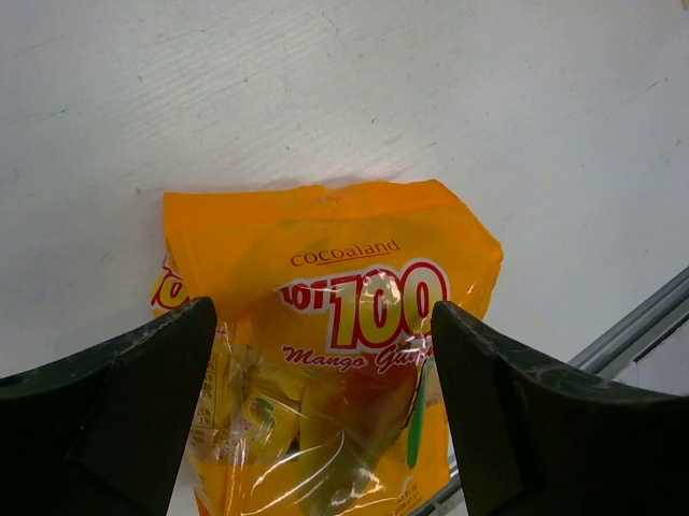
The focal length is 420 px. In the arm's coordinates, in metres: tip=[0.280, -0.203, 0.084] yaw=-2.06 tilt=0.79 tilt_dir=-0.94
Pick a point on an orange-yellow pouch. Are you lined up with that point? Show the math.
Orange-yellow pouch: pixel (319, 421)
Where the gripper would land, going straight down: (321, 309)
Gap right in the image ≈ 0.004 m
Gap up in the image ≈ -0.054 m
Image right, in the arm's axes = (cos(yaw), sin(yaw)) = (cos(-2.06), sin(-2.06)) = (-0.470, -0.883)
Image up, in the arm's axes = (-sin(yaw), cos(yaw)) = (0.883, -0.470)
Move = gap right * image right + gap up * image up = 0.004 * (-0.470, -0.883) + (-0.054) * (0.883, -0.470) = (-0.050, 0.022) m
Target = tip + move = (0.280, -0.203) + (-0.050, 0.022) = (0.230, -0.181) m
Length of the move = sqrt((-0.050)^2 + 0.022^2) = 0.055 m
Lined up (within 0.02 m)? 0.055 >= 0.02, so no
